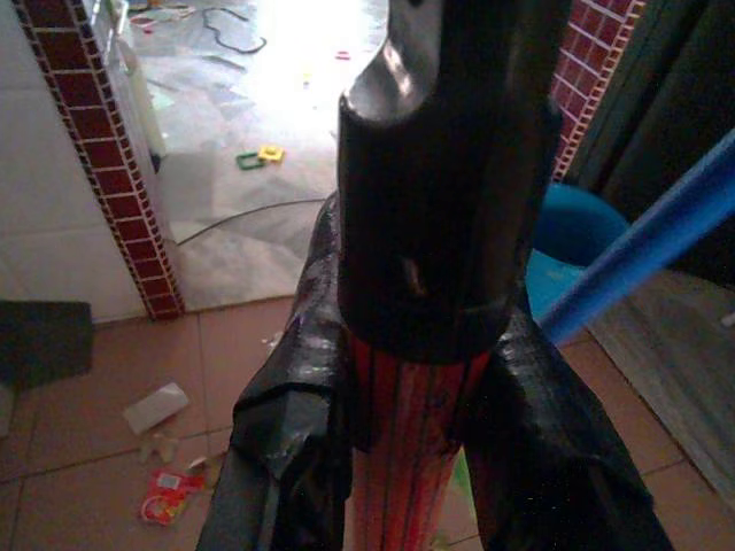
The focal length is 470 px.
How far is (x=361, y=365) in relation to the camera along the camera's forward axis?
2.63 inches

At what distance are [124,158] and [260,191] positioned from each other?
59.6 centimetres

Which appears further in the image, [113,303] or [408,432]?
[113,303]

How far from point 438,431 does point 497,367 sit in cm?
1.4

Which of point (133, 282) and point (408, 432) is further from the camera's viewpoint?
point (133, 282)

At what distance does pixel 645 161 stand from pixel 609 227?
0.189 meters

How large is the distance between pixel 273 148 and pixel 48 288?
770 millimetres

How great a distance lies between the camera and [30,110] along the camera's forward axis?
60.9 centimetres

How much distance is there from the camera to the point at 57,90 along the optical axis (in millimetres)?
599

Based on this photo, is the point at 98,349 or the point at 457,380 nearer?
the point at 457,380

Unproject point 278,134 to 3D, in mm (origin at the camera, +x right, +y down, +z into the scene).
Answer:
(-291, -438, 1485)

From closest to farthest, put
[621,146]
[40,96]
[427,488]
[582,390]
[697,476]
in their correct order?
[582,390]
[427,488]
[40,96]
[697,476]
[621,146]

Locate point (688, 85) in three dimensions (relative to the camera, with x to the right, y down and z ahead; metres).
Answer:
(0.599, -0.352, 0.877)

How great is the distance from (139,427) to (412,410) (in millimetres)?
861

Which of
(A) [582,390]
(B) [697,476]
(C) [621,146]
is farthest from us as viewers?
(C) [621,146]

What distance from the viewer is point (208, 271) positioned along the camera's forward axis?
1066mm

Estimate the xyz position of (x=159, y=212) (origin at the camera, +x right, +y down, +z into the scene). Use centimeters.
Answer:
(-39.3, -11.1, 87.0)

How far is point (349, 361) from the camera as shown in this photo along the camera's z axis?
0.226 ft

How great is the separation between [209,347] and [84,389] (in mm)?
225

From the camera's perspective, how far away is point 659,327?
1048mm

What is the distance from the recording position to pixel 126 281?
2.879ft

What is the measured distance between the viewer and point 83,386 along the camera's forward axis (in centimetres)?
84.9

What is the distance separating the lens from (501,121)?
2.41 inches
